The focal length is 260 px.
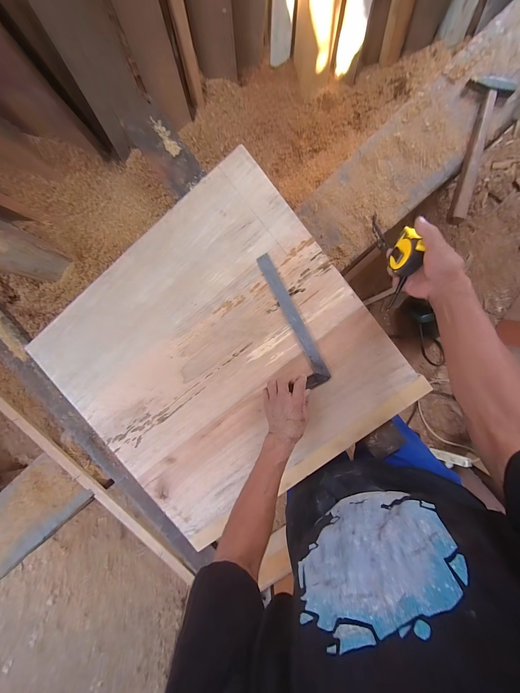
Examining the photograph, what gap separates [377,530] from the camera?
0.319 metres

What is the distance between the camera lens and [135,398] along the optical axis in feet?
2.008

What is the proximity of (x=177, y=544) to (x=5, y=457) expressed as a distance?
107.0 centimetres

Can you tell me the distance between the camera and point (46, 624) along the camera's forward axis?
1.476 meters

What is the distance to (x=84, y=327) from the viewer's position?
1.974ft

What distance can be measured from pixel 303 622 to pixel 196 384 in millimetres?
440

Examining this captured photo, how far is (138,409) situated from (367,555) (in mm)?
524

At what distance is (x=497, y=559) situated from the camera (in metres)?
0.218

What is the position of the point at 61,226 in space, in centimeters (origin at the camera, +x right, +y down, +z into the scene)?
(-61.1, -36.8, 80.0)

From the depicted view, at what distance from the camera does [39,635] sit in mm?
1498

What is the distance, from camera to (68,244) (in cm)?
82.3

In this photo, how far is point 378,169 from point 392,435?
0.598 metres

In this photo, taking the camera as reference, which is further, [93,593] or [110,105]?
[93,593]

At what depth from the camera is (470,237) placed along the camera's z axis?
1104 millimetres

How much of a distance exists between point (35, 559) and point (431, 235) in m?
2.315

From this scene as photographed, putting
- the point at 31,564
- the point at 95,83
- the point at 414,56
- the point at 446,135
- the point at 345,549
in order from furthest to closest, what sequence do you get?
the point at 31,564, the point at 414,56, the point at 95,83, the point at 446,135, the point at 345,549

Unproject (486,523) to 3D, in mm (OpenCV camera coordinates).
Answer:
(233, 183, 269)

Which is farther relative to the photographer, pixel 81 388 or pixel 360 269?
pixel 360 269

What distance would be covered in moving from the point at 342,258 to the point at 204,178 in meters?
0.345

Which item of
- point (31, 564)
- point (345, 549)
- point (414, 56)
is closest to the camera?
point (345, 549)

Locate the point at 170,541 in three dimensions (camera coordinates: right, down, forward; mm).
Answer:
(-229, 500, 666)

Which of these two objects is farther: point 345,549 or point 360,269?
point 360,269

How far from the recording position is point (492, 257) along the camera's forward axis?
1109 mm
